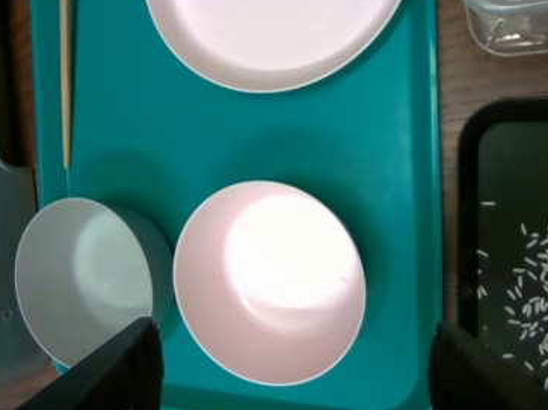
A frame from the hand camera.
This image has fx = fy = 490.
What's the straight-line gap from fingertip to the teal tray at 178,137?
279 mm
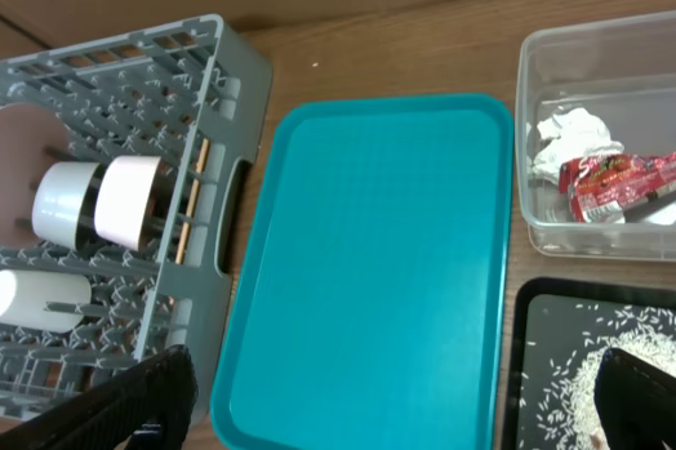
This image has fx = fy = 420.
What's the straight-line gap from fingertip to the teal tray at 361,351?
358 mm
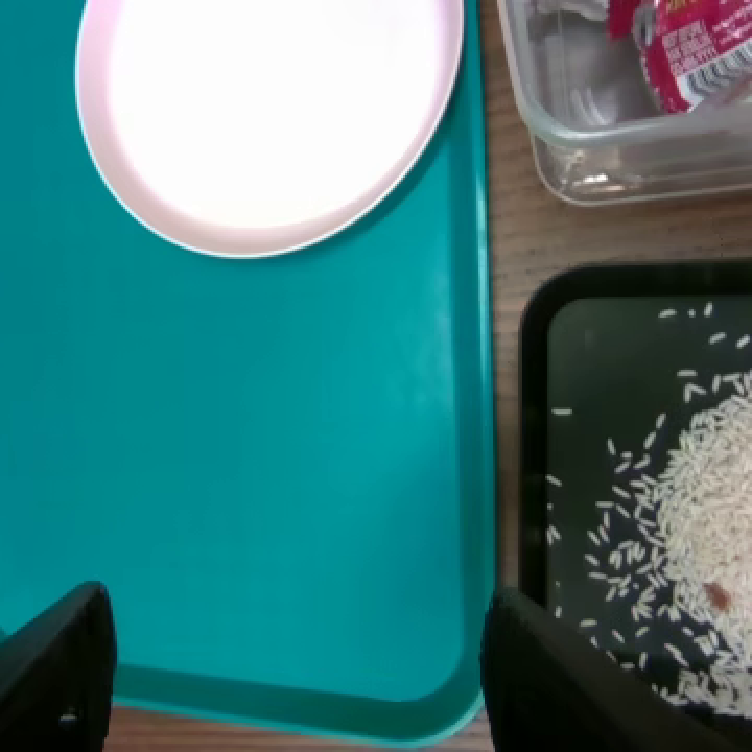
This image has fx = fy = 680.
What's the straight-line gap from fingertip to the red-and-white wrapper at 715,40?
229 mm
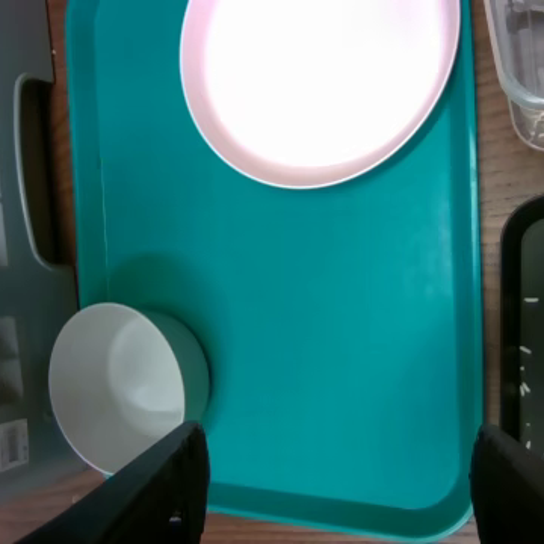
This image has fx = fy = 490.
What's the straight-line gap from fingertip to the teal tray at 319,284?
235 mm
